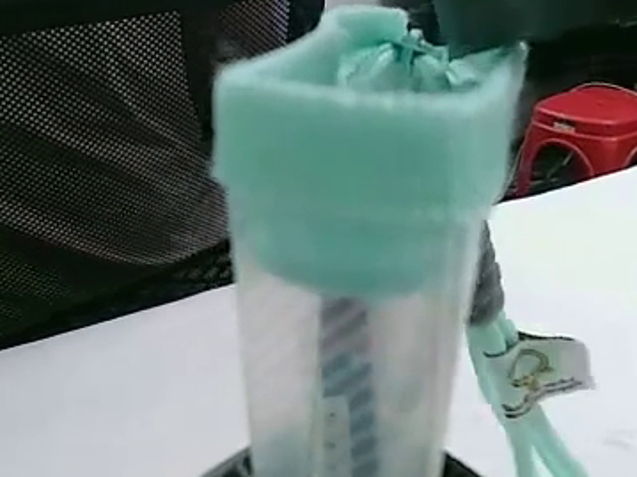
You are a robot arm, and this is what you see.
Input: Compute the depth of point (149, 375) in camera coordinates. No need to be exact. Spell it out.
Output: Forty centimetres.
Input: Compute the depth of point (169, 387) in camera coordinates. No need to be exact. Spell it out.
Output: Thirty-nine centimetres.
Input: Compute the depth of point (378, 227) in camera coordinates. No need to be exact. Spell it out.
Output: Eight centimetres.
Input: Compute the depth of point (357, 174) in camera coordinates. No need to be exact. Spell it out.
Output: Eight centimetres.
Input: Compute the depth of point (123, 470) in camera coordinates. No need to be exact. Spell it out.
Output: Thirty-four centimetres.
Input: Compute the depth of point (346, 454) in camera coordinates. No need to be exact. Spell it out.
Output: Ten centimetres.
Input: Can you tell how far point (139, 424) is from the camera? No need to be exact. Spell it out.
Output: Thirty-seven centimetres.
